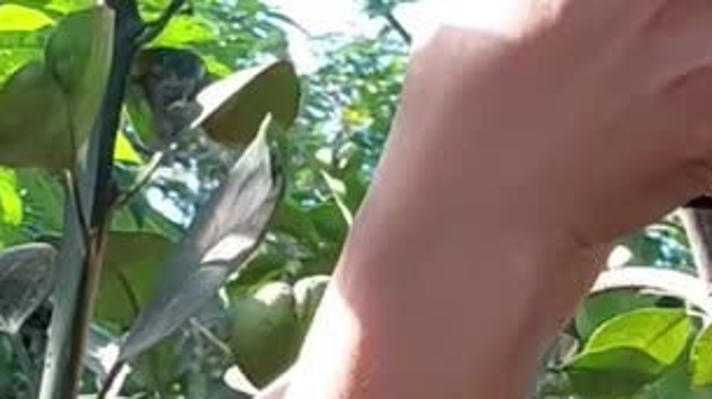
### How much is the distance from the spot at (500, 299) to the green leaf at (211, 248) (millimeters)? No need to be exact.
115 mm

### How much is the distance from the spot at (570, 150) to the spot at (596, 24) (millimeters)? No need to be exact.
37 mm

### Estimate the camera's range to the green leaf at (211, 248). In millimeters, please. No need to be exact.
1022 mm

### Camera distance of the spot at (500, 299) (millimeters)? No need to be exact.
952 mm

### The spot at (596, 24) is how far from the camera (millimeters)? No need to be exact.
934 mm

